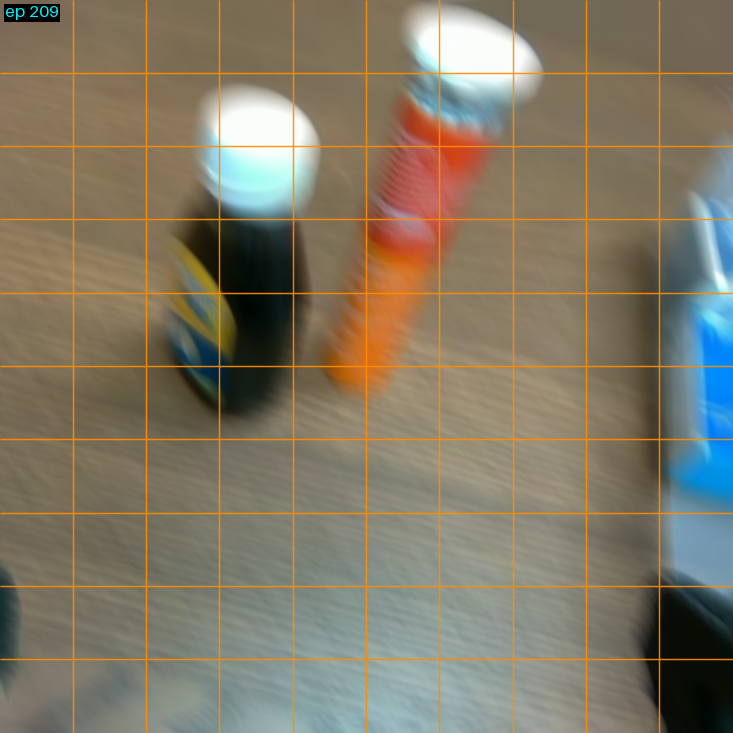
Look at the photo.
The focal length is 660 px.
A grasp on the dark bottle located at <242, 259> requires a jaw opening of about 4.2 centimetres.
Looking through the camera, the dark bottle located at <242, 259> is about 19.6 centimetres away.
